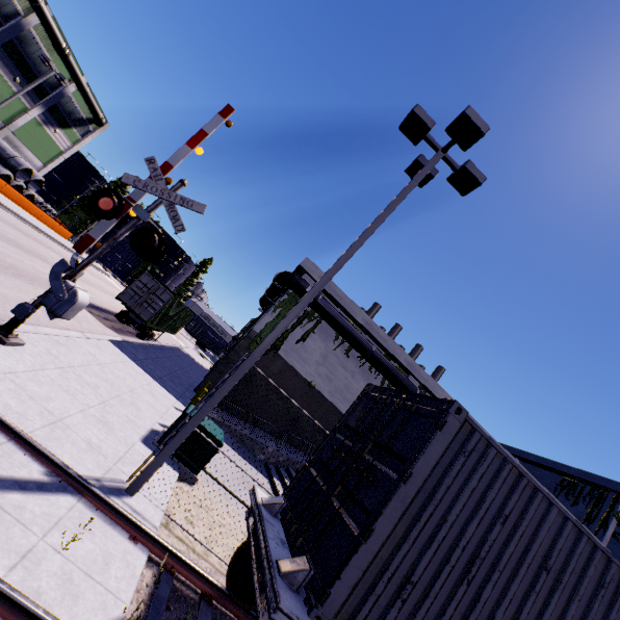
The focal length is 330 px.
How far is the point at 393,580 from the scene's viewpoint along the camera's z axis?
3.52 meters

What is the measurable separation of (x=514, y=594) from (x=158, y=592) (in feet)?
14.5

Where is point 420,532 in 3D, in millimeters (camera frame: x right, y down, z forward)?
(1217, 2435, 3639)

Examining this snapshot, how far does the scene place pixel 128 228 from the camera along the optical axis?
776cm

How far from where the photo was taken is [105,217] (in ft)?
24.7

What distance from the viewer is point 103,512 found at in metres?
4.78

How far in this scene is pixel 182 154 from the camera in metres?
8.33

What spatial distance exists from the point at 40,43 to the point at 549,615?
1957 inches

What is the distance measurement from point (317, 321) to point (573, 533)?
59.9 feet

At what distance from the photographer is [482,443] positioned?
3.98 m

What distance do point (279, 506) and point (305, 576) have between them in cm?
169

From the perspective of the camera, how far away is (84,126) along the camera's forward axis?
43417mm

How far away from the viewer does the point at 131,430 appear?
26.2 ft

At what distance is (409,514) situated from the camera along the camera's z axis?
3652mm

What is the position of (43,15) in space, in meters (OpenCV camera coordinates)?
(-23.16, -25.61, 29.03)

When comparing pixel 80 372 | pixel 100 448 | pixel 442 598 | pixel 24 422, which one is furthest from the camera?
pixel 80 372

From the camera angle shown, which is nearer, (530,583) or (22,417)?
(530,583)

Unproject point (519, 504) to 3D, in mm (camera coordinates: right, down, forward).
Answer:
(2522, 2333, 3990)

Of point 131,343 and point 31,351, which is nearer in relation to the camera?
point 31,351

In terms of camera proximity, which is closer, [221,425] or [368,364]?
[221,425]

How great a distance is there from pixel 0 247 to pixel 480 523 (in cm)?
1953

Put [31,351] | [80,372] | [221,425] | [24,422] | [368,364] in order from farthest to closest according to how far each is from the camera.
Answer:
[368,364] > [221,425] > [80,372] > [31,351] > [24,422]

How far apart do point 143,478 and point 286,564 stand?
3348 millimetres
